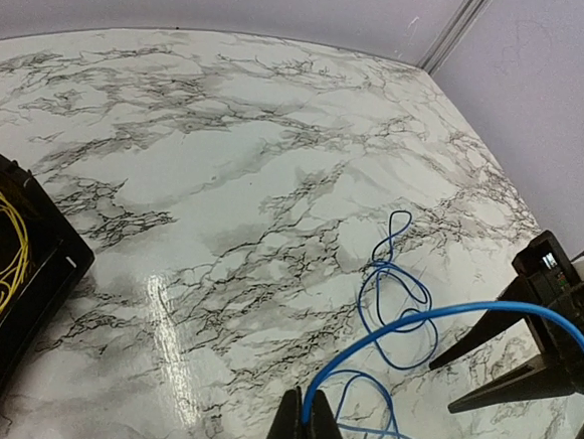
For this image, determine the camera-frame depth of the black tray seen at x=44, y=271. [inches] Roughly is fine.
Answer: I'd estimate 6 inches.
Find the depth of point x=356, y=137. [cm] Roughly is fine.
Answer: Maybe 40 centimetres.
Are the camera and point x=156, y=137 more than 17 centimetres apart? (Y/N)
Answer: Y.
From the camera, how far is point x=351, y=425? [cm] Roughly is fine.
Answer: Maybe 21 centimetres.
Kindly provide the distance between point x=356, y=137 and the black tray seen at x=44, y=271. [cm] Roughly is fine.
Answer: My estimate is 35 centimetres.
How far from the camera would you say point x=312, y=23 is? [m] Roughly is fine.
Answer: Looks like 0.52 metres.
